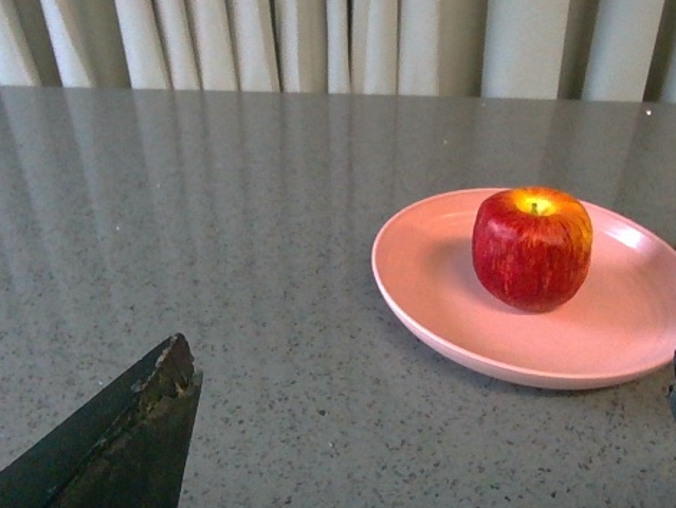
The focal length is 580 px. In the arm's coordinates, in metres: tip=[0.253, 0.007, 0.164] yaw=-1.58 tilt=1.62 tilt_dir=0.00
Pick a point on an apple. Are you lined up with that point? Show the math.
Apple: pixel (531, 248)
Where the gripper would land if lowered vertically: below the image
Offset right in the image ≈ 0.079 m
Offset up in the image ≈ 0.189 m
Image right, in the arm's axes = (cos(yaw), sin(yaw)) = (cos(-1.58), sin(-1.58)) = (-0.009, -1.000)
Image up, in the arm's axes = (-sin(yaw), cos(yaw)) = (1.000, -0.009)
Move = offset right * image right + offset up * image up = 0.079 * (-0.009, -1.000) + 0.189 * (1.000, -0.009) = (0.188, -0.081) m
New position = tip + move = (0.253, 0.007) + (0.188, -0.081) = (0.441, -0.074) m
Distance to move = sqrt(0.188^2 + (-0.081)^2) = 0.205 m
Lined up (within 0.02 m)? 0.205 >= 0.02, so no
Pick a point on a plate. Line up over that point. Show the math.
Plate: pixel (445, 285)
Where the gripper would land if lowered vertically: below the image
Offset right in the image ≈ 0.042 m
Offset up in the image ≈ 0.228 m
Image right, in the arm's axes = (cos(yaw), sin(yaw)) = (cos(-1.58), sin(-1.58)) = (-0.009, -1.000)
Image up, in the arm's axes = (-sin(yaw), cos(yaw)) = (1.000, -0.009)
Move = offset right * image right + offset up * image up = 0.042 * (-0.009, -1.000) + 0.228 * (1.000, -0.009) = (0.228, -0.044) m
New position = tip + move = (0.253, 0.007) + (0.228, -0.044) = (0.481, -0.037) m
Distance to move = sqrt(0.228^2 + (-0.044)^2) = 0.232 m
Lined up to begin with (within 0.02 m)? 0.232 >= 0.02, so no
